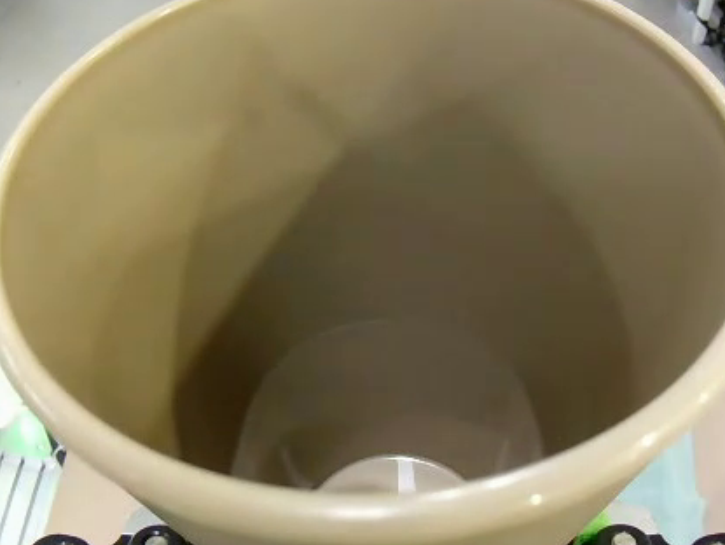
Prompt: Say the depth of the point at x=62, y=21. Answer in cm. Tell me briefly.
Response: 294.3 cm or so.

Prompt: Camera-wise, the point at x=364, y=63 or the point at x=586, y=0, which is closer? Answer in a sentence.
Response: The point at x=586, y=0 is the nearer one.

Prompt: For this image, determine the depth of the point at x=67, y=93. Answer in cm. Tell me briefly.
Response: Looks like 8.3 cm.

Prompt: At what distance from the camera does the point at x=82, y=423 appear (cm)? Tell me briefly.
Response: Roughly 5.2 cm.

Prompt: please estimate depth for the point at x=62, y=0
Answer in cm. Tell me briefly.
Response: 314.0 cm from the camera.

